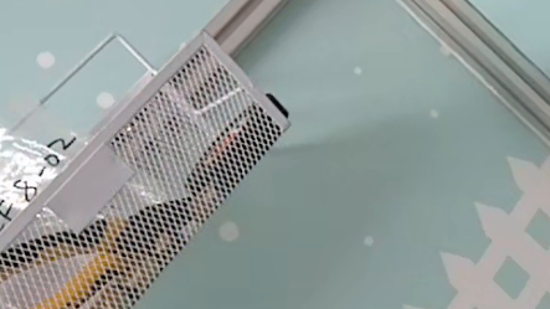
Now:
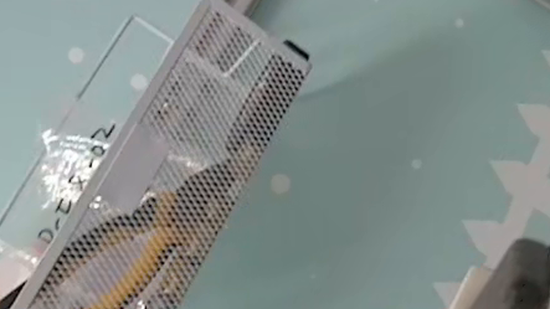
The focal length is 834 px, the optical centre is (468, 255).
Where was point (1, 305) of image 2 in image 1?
out of view
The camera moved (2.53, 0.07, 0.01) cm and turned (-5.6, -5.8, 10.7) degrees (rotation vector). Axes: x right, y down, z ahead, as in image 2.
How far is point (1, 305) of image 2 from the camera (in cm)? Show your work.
In image 1: out of view, so can't triangulate
Estimated depth ≈ 50.1 cm
